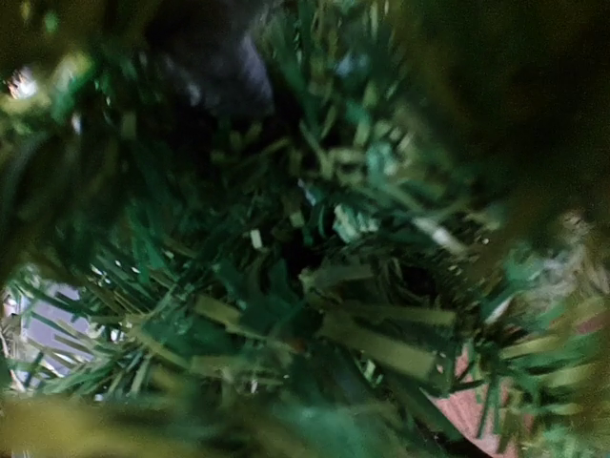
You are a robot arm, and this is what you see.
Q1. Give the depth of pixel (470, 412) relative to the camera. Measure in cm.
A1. around 16.8 centimetres

